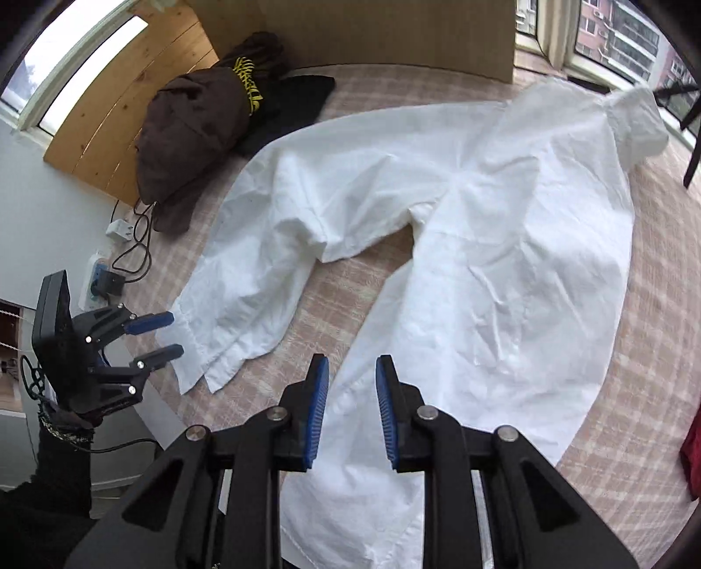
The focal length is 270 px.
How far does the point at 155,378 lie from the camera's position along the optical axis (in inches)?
10.64

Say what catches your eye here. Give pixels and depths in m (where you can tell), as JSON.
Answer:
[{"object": "power strip", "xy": [94, 279]}, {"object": "red cloth", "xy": [692, 454]}, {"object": "pink plaid cover", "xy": [656, 315]}, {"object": "white long-sleeved shirt", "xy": [504, 245], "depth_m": 0.154}, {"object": "sleeve cuff", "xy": [196, 363], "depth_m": 0.242}, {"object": "brown garment", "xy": [192, 117], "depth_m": 0.231}]

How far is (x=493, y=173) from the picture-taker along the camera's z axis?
0.555ft

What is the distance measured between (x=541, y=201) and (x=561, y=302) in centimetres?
6.9

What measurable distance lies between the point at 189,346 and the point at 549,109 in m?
0.431

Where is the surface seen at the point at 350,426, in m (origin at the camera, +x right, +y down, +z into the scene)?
(-0.001, 0.097, 0.178)

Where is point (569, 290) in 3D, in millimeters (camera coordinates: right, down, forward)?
(142, -1, 133)

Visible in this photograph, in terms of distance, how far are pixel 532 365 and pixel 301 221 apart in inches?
7.78

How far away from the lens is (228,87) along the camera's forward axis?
0.239m

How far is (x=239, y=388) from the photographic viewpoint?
0.736ft

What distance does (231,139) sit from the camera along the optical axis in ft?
0.938

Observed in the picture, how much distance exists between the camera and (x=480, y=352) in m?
0.152

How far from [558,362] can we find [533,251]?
0.077 m

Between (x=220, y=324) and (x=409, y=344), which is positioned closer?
(x=409, y=344)

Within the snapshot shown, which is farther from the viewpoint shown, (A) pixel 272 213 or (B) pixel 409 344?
(A) pixel 272 213

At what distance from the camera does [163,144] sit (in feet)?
0.757

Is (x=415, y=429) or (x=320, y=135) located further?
(x=320, y=135)

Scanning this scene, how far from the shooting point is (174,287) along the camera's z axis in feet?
0.936
